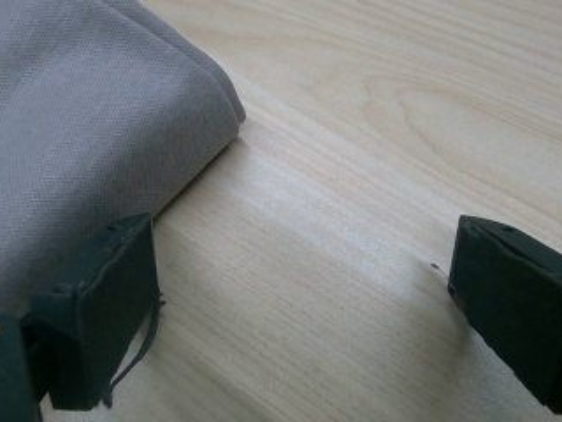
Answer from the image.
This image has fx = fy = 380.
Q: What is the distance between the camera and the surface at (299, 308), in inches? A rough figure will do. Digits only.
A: 4
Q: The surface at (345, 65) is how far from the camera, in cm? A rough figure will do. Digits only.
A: 15
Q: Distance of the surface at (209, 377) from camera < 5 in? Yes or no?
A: Yes.
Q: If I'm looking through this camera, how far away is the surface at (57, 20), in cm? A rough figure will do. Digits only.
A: 9
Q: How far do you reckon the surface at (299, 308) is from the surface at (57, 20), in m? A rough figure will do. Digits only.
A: 0.09
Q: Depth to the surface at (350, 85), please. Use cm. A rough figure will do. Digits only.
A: 14
